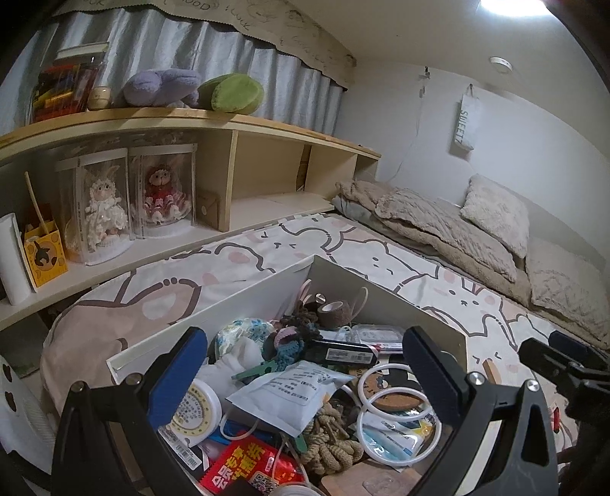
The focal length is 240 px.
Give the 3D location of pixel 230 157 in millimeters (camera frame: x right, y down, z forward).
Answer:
(-158, -229, 464)

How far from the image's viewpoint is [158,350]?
0.154 m

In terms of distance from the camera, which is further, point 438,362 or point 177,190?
point 177,190

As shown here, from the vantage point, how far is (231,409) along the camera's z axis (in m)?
0.151

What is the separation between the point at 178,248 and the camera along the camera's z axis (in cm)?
44.6

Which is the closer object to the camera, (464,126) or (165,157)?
(165,157)

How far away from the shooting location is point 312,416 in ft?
0.449

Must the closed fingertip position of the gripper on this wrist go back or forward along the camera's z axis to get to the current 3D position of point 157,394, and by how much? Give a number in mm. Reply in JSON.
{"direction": "back", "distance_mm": 71}

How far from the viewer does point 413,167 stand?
44.51 inches

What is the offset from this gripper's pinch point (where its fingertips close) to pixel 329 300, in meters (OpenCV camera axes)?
(0.041, 0.025, 0.223)

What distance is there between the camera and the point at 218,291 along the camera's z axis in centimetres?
37.1

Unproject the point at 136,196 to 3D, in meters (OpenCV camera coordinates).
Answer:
(-0.365, -0.143, 0.406)

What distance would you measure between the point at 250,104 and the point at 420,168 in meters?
1.057

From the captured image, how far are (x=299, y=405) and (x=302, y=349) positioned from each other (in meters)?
0.081

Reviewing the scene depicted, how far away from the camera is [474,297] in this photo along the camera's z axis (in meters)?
0.584

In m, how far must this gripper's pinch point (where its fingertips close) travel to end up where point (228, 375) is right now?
0.096

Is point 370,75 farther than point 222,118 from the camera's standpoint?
Yes

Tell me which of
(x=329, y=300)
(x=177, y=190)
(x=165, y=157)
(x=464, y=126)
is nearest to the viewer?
(x=329, y=300)

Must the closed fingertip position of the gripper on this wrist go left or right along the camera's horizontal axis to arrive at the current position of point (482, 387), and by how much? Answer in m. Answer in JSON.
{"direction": "right", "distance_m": 0.062}

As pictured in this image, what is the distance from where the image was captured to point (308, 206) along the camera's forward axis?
0.902 metres

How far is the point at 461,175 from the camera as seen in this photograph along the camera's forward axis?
0.980m

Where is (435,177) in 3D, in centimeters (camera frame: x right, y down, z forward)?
(72.5, -46.0, 107.6)

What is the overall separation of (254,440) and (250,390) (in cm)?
4.3

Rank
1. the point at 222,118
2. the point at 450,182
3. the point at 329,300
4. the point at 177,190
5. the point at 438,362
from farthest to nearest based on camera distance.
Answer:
the point at 450,182, the point at 177,190, the point at 222,118, the point at 329,300, the point at 438,362

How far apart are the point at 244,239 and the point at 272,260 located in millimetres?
89

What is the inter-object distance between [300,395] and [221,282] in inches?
11.44

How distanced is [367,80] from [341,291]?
1.400m
